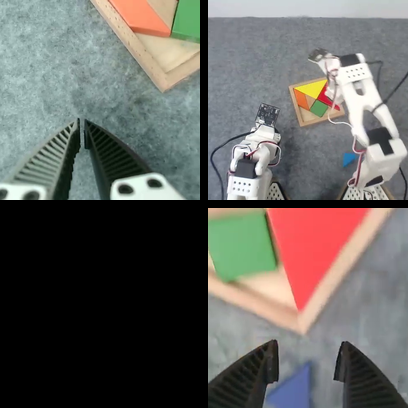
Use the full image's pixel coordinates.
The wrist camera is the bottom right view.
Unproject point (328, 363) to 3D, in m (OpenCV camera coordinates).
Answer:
(0.015, 0.041, 0.199)

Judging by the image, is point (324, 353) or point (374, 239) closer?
point (374, 239)

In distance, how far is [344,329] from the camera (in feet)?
0.612

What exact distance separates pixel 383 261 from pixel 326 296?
40 mm

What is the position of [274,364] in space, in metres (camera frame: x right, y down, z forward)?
(-0.015, 0.025, 0.116)

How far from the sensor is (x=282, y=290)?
17.1cm

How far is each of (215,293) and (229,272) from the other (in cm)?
1.7

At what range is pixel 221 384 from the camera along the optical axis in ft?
0.313

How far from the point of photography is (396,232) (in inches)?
6.27

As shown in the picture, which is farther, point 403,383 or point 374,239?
point 403,383

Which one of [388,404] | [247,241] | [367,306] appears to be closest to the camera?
[388,404]

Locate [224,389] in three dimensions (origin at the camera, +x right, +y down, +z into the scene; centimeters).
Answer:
(-3.0, 2.9, 9.3)

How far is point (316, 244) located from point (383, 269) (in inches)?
1.85

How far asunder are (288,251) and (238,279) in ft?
0.126

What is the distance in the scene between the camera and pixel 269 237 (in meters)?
0.151

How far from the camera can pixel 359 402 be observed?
0.296 ft

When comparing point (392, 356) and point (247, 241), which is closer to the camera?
point (247, 241)

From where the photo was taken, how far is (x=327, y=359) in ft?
0.646

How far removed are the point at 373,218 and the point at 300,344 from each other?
3.77 inches

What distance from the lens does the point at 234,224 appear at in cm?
14.7

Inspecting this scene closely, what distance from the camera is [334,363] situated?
0.653 feet

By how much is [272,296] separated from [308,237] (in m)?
0.046

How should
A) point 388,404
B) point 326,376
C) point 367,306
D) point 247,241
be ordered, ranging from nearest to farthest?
1. point 388,404
2. point 247,241
3. point 367,306
4. point 326,376
